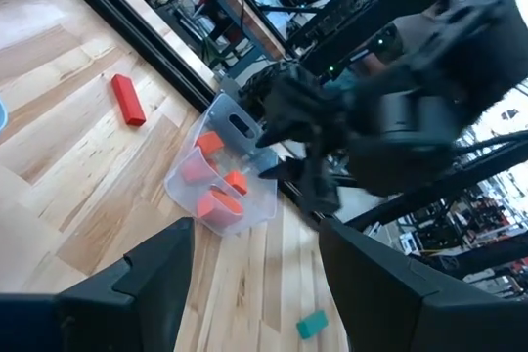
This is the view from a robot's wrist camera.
The camera sees the orange-red cube block at 208,142 at a depth of 0.490 m.
Only counting the approach direction, the green block at 313,323 is forward of the fingertip plane by 0.282 m.
The sideways and vertical offset from the gripper's axis to the green block at 313,323 is 0.111 m to the right and 0.317 m down.
In this image, the orange-red cube block at 208,142 sits on the gripper's left.
